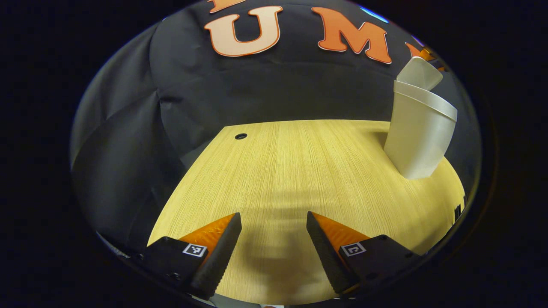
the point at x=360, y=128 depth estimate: 50.1 cm
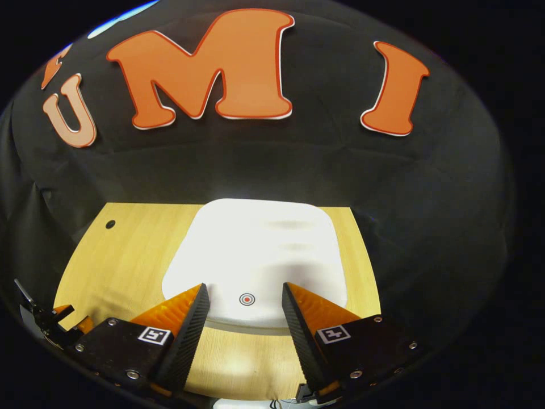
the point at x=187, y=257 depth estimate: 18.9 cm
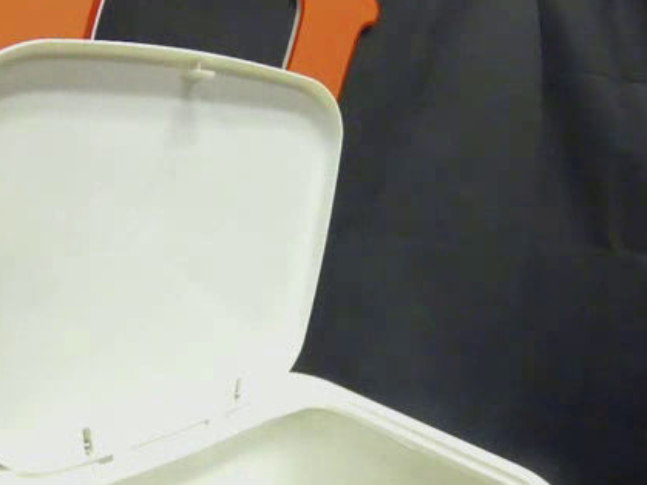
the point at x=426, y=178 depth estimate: 77.1 cm
